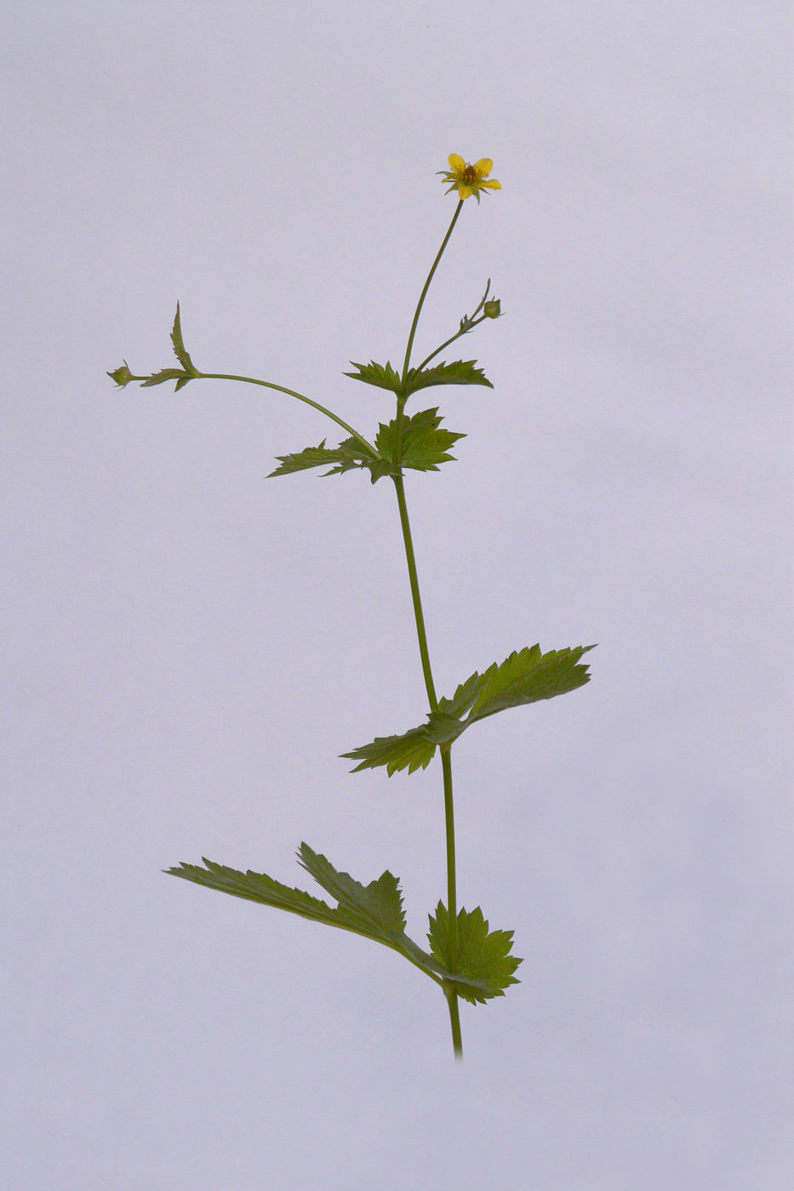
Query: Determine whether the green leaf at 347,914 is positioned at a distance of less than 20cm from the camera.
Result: no
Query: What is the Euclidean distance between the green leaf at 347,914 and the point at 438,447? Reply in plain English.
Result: The green leaf at 347,914 and the point at 438,447 are 14.6cm apart.
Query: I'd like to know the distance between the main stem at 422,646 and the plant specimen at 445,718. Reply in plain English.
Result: The vector from the main stem at 422,646 to the plant specimen at 445,718 has a length of 2.4cm.
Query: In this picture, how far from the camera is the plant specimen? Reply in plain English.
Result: The distance between the lens and the plant specimen is 46.4cm.
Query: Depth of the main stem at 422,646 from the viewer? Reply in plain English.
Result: From the lens, the main stem at 422,646 is about 47.3cm away.
